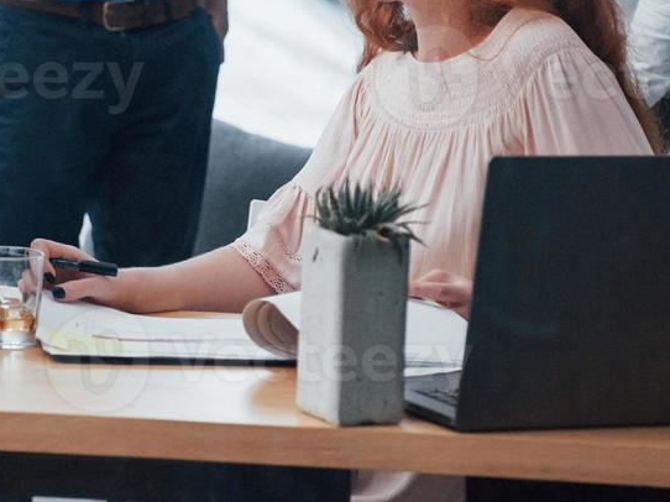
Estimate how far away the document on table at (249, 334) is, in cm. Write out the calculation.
Edge pixels: (36, 323), (465, 336)
Real size ~ 35.1 cm
Apparent size = sqrt((465 - 36)**2 + (336 - 323)**2) = 429 px
Focal length ~ 1630 px
Distance from the camera = focal length * real size / apparent size = 1630 * 35.1 / 429 = 133.4 cm
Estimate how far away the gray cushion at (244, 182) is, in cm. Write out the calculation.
Edge pixels: (240, 128), (200, 252)
Real size ~ 24.3 cm
Apparent size = sqrt((240 - 200)**2 + (252 - 128)**2) = 130 px
Distance from the camera = focal length * real size / apparent size = 1630 * 24.3 / 130 = 304.7 cm
